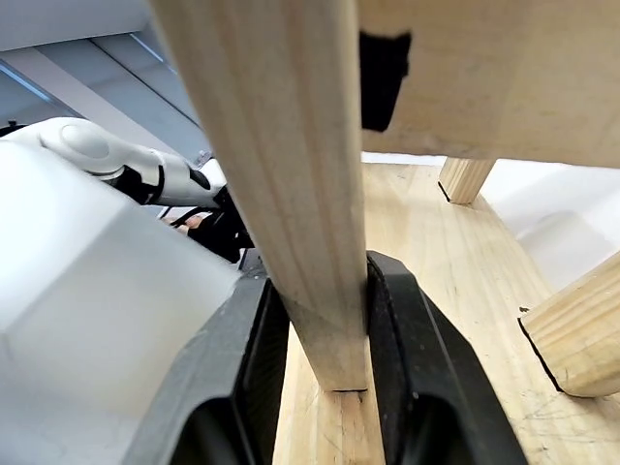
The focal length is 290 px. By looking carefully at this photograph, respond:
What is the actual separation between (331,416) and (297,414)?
1.4 cm

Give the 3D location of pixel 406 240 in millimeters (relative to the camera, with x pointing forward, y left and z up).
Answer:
(214, -61, 4)

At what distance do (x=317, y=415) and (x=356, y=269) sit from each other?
80mm

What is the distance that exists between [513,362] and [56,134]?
1.223ft

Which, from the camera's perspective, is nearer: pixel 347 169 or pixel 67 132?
pixel 347 169

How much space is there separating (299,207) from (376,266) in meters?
0.03

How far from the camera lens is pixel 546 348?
0.14 metres

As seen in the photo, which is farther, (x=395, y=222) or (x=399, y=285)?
(x=395, y=222)

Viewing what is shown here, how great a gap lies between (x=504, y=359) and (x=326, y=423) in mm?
91

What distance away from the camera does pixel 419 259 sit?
19.8 cm

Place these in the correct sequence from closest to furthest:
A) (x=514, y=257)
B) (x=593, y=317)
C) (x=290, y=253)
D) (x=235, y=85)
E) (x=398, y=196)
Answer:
(x=235, y=85), (x=290, y=253), (x=593, y=317), (x=514, y=257), (x=398, y=196)

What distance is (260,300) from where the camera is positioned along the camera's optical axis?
6.7cm

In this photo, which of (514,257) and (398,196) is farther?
(398,196)

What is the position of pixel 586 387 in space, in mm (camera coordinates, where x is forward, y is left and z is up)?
(120, -109, -59)

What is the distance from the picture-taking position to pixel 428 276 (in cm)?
18.5

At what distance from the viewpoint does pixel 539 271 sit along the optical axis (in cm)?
18.8

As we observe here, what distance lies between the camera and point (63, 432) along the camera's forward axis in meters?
0.16

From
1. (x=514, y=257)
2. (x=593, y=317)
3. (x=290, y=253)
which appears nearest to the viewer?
(x=290, y=253)

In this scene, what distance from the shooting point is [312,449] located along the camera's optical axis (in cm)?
10.8

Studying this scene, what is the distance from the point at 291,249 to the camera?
6.4 centimetres

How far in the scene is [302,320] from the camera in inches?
3.20

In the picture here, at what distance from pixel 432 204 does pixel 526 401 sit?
165mm

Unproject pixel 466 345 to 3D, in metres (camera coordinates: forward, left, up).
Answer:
(0.059, -0.029, -0.020)
